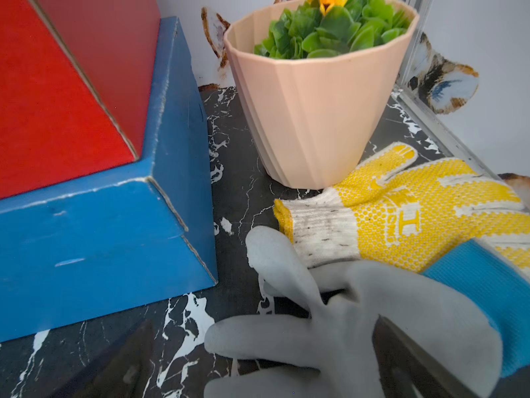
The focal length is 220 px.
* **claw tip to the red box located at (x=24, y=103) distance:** 4.4 in.
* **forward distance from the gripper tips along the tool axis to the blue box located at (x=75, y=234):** 0.9 in.
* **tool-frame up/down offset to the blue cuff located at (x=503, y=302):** 0.9 in down.
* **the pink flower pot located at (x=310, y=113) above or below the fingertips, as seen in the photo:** Above.
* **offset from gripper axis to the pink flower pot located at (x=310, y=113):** 1.2 in to the right; 2.8 in up.
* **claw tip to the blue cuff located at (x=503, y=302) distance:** 5.9 in.
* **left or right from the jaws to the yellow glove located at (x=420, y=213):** Right.
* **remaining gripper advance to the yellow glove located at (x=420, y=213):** 3.7 in.
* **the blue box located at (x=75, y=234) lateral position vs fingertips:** 3.5 in to the left.
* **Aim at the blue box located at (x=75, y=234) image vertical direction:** Up.
